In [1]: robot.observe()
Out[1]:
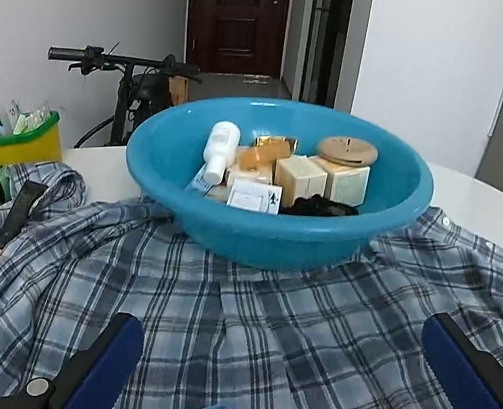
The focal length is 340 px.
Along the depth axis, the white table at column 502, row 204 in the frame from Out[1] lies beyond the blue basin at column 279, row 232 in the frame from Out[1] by 27 cm.
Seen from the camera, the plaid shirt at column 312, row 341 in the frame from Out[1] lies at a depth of 27 cm.
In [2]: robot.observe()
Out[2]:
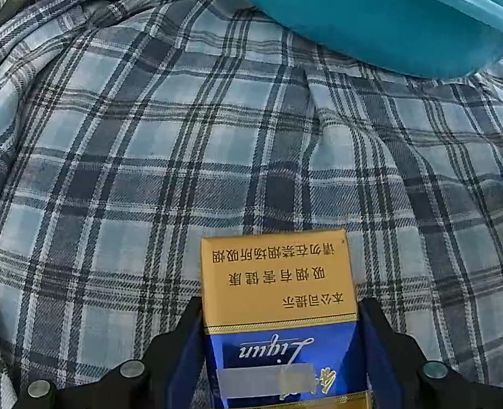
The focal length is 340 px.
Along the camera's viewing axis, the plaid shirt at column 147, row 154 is 17 cm out.
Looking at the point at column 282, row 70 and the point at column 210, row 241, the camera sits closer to the point at column 210, row 241.
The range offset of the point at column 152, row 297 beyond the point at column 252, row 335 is 4 cm.
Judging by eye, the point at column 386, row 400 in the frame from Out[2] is 7 cm from the camera.
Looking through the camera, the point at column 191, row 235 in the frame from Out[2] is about 15 cm away.
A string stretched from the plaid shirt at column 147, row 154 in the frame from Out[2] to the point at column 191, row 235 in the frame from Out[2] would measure 5 cm.
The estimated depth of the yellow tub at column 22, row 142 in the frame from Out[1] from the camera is 40 cm.
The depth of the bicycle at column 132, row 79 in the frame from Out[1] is 88 cm.
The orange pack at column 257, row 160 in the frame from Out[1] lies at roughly 39 cm from the camera.
